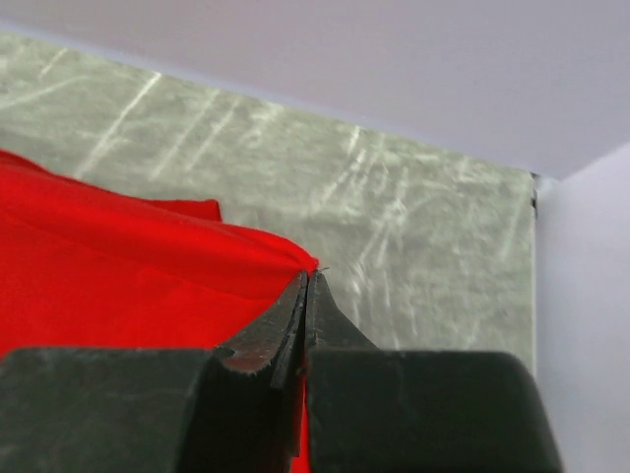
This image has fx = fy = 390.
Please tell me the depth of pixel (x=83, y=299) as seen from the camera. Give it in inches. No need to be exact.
~9 in
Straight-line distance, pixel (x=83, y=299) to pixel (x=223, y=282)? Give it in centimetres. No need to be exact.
~8 cm
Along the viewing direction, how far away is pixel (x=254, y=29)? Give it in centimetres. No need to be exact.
~25 cm
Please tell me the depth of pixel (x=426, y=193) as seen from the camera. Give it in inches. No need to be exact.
~12 in
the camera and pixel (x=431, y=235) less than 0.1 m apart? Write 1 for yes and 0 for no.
0
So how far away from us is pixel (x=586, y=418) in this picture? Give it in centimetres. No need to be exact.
~28 cm
